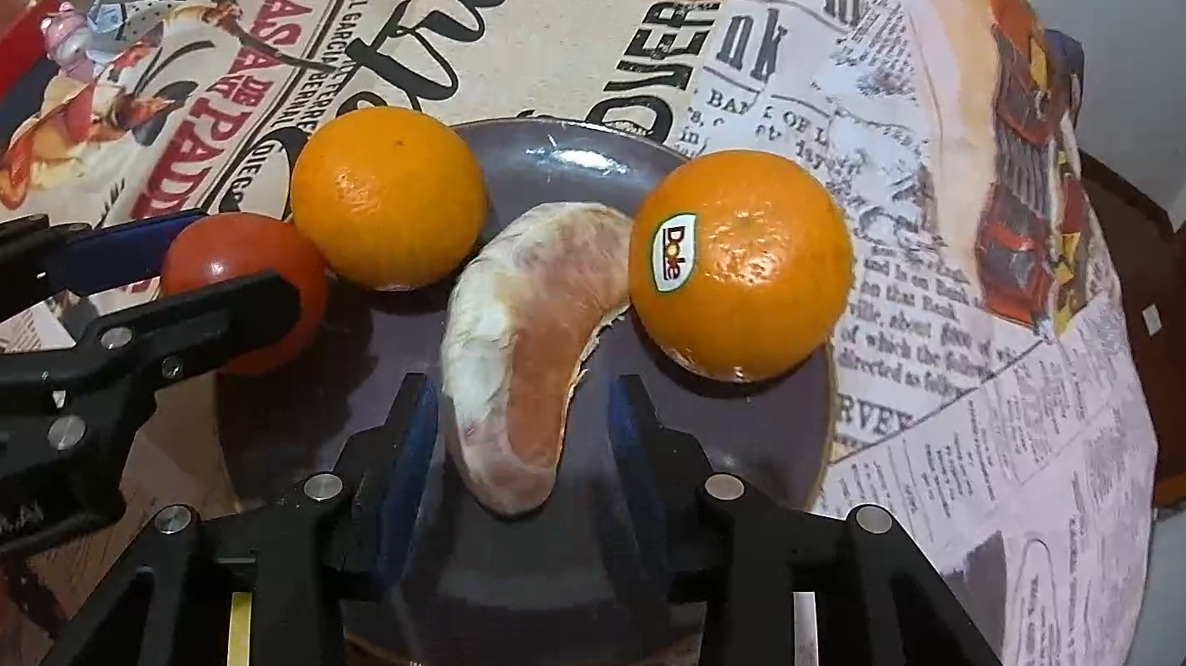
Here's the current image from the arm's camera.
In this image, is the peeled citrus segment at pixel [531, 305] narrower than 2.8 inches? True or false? true
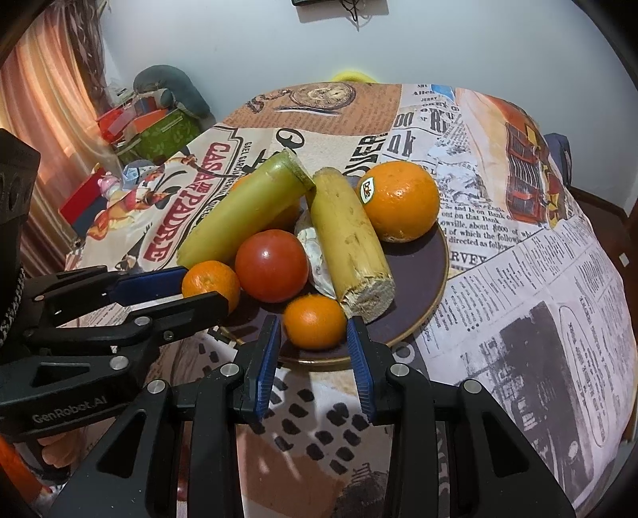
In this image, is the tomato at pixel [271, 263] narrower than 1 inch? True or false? false
